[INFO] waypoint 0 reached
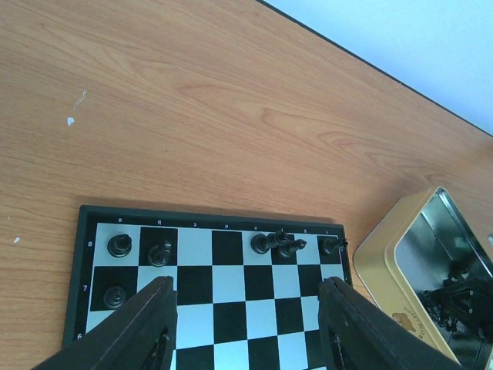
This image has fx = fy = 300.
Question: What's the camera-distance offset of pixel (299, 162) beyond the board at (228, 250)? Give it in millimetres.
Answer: 106 millimeters.

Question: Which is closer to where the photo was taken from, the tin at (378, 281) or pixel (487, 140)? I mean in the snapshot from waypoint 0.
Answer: The tin at (378, 281).

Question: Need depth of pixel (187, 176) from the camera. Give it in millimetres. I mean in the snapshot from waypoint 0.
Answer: 302 millimeters.

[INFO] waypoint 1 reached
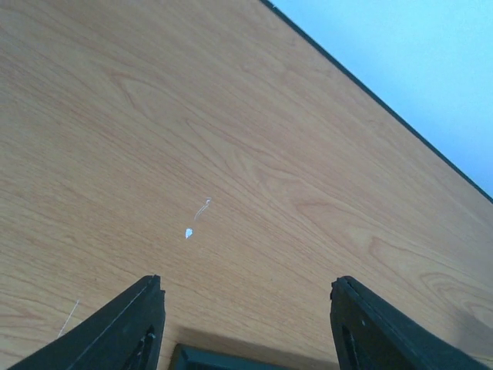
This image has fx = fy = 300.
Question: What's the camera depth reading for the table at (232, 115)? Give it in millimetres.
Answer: 296 millimeters.

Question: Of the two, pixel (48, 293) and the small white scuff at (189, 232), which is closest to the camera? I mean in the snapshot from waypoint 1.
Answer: Pixel (48, 293).

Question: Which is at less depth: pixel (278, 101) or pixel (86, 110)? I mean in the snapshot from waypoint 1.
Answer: Pixel (86, 110).

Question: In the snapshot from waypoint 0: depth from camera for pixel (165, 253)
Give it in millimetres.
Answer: 230 millimeters.

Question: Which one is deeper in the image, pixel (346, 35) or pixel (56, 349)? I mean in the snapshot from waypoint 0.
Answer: Pixel (346, 35).

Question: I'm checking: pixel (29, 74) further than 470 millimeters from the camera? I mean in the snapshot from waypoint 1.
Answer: No.

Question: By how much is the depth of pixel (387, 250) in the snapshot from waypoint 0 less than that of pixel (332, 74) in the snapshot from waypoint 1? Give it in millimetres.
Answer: 53 millimeters.

